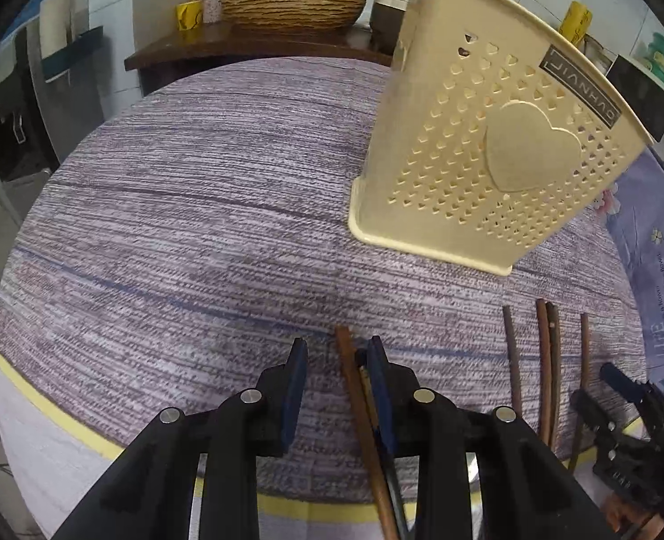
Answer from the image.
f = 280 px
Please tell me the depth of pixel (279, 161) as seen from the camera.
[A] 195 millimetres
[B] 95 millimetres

[A] 195 millimetres

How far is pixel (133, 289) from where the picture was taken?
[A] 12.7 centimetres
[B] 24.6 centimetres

[A] 12.7 centimetres

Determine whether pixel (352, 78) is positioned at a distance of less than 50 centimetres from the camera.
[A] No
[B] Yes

[B] Yes

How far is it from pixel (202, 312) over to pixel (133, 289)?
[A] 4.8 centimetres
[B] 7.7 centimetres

[A] 4.8 centimetres

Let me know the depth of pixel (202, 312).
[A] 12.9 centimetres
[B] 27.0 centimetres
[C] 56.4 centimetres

[A] 12.9 centimetres

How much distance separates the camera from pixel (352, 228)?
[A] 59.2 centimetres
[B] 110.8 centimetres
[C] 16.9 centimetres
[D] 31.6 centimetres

[C] 16.9 centimetres

